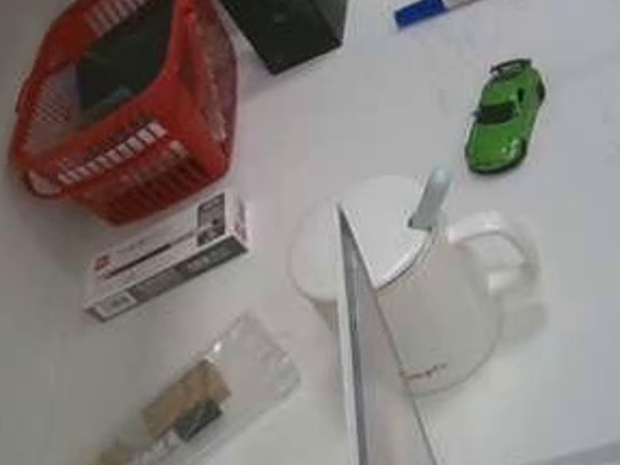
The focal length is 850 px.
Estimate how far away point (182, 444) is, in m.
0.560
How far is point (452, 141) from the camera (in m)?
0.587
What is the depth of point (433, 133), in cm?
60.5
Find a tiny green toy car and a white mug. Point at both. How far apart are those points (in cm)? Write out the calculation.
Tiny green toy car: at (510, 102), depth ≈ 54.3 cm
White mug: at (437, 297), depth ≈ 43.1 cm
Offset in the image plane ≈ 15.2 cm
Depth offset = 54.3 − 43.1 = 11.2 cm
Straight-line distance = √(offset in the image plane² + depth offset²) = √(15.2² + 11.2²) = 18.9 cm
